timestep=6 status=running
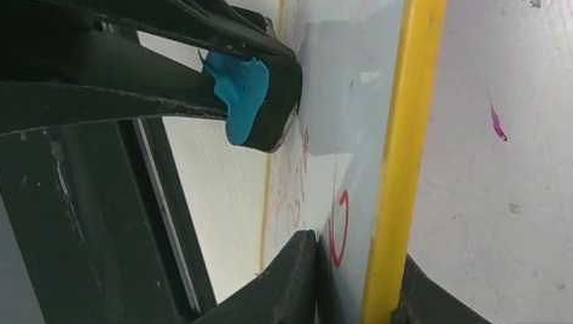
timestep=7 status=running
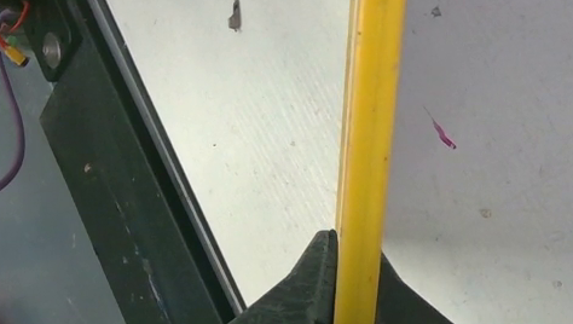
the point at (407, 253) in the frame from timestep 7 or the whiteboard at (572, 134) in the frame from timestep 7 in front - the whiteboard at (572, 134) in the frame from timestep 7
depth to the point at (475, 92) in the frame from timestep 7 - 8.9 inches
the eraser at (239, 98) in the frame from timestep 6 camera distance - 7.7 inches
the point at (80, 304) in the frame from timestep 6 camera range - 15.8 inches
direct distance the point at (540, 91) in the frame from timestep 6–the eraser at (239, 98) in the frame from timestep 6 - 5.3 inches
